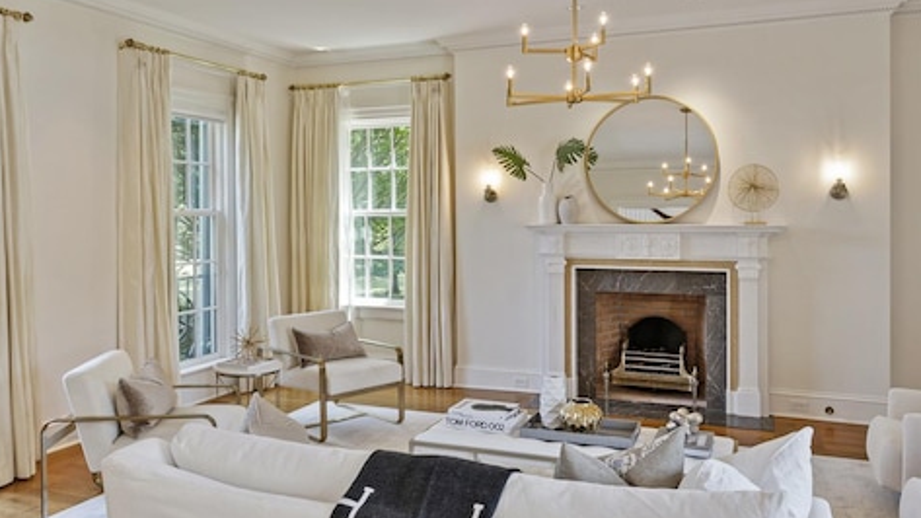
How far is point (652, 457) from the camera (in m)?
2.596
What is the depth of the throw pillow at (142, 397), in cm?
413.7
